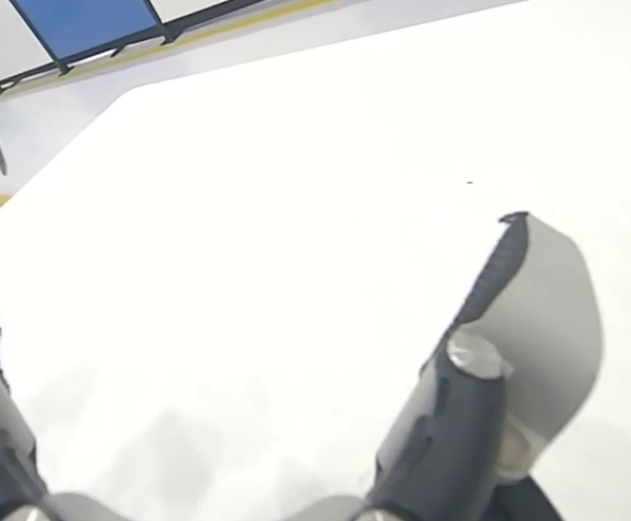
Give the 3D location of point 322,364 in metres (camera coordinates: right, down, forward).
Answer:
(0.001, 0.053, 0.257)

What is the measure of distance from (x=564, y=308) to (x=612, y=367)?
0.147m

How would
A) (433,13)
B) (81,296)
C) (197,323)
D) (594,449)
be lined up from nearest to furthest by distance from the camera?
(594,449) → (197,323) → (81,296) → (433,13)

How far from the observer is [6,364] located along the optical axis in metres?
0.345

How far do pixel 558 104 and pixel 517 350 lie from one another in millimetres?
280

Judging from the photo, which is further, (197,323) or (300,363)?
(197,323)

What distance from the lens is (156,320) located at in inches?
12.49

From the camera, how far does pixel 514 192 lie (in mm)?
282

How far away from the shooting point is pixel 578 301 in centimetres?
8.8

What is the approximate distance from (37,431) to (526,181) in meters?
0.337

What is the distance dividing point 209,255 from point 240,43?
206.0cm

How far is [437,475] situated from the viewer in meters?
0.070

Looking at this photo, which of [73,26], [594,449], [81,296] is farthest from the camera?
[73,26]

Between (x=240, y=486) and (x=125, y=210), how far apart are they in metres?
0.281

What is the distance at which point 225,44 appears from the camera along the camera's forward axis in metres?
2.155

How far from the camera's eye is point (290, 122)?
41.1 centimetres

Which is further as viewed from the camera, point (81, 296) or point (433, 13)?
point (433, 13)

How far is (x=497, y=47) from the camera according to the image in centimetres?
37.1

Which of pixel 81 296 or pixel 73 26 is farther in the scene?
pixel 73 26

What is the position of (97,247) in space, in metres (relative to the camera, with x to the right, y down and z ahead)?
(-0.197, -0.012, 0.398)

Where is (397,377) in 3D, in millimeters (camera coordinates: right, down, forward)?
(36, 54, 239)

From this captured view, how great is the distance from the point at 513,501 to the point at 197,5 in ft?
9.241

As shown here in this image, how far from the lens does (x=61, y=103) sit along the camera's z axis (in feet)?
8.479
